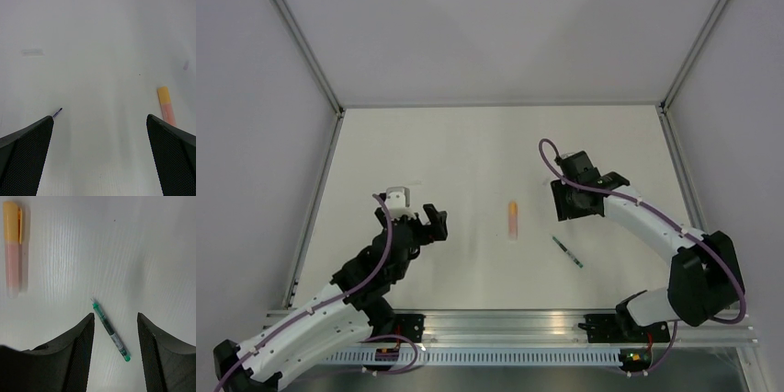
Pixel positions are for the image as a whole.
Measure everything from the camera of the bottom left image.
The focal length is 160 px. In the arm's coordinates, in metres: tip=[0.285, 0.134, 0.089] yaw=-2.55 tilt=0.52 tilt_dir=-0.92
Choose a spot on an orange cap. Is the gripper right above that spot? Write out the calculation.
Orange cap: pixel (11, 220)
Going straight down, the gripper lands at: (117, 289)
Offset right in the image ≈ -0.121 m
Offset up in the image ≈ 0.089 m
Image right, in the arm's axes = (cos(yaw), sin(yaw)) = (cos(-2.55), sin(-2.55)) = (-0.830, -0.558)
Image up, in the arm's axes = (-sin(yaw), cos(yaw)) = (0.558, -0.830)
Move = offset right × image right + offset up × image up = -0.121 × (-0.830, -0.558) + 0.089 × (0.558, -0.830) = (0.150, -0.006) m
New position = tip + move = (0.285, 0.134) + (0.150, -0.006) = (0.435, 0.128) m
Distance to move = √(0.150² + (-0.006)²) = 0.150 m
Lined up (within 0.02 m)? 0.150 ≥ 0.02, so no
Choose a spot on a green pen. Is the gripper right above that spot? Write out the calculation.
Green pen: pixel (110, 331)
Going straight down, the gripper lands at: (117, 289)
Offset right in the image ≈ -0.010 m
Offset up in the image ≈ -0.067 m
Image right, in the arm's axes = (cos(yaw), sin(yaw)) = (cos(-2.55), sin(-2.55)) = (-0.830, -0.558)
Image up, in the arm's axes = (-sin(yaw), cos(yaw)) = (0.558, -0.830)
Move = offset right × image right + offset up × image up = -0.010 × (-0.830, -0.558) + (-0.067) × (0.558, -0.830) = (-0.029, 0.061) m
New position = tip + move = (0.285, 0.134) + (-0.029, 0.061) = (0.256, 0.195) m
Distance to move = √((-0.029)² + 0.061²) = 0.068 m
Lined up (within 0.02 m)? 0.068 ≥ 0.02, so no
